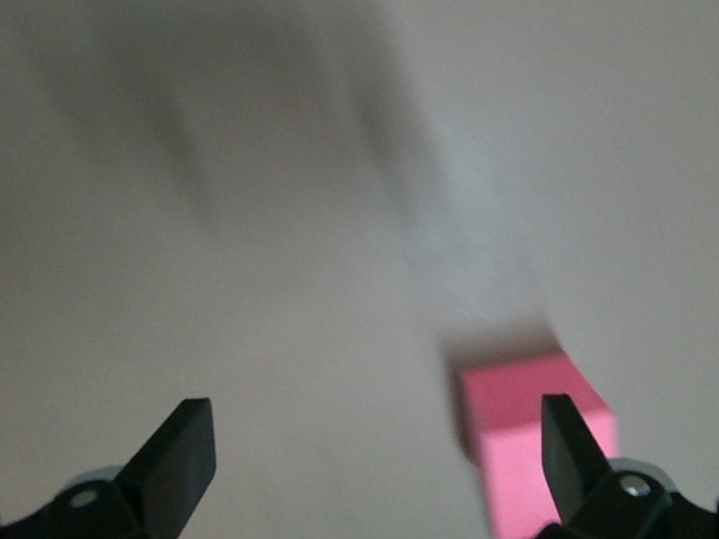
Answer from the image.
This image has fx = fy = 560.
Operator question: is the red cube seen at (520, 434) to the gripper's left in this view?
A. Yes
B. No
B.
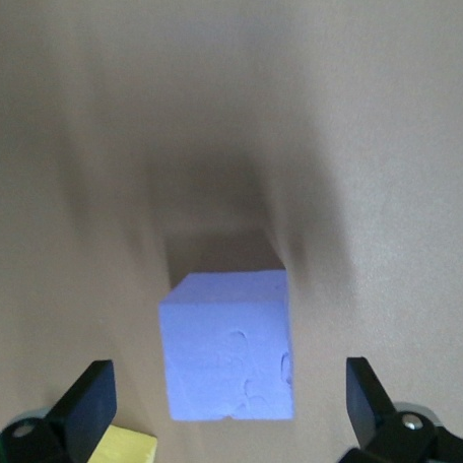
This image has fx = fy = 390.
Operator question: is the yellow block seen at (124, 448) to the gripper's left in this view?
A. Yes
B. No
A.
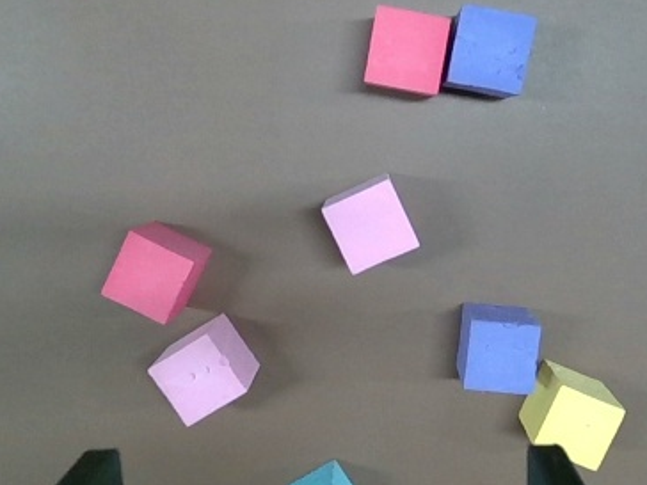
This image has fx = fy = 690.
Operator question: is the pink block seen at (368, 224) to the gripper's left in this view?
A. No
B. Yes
A.
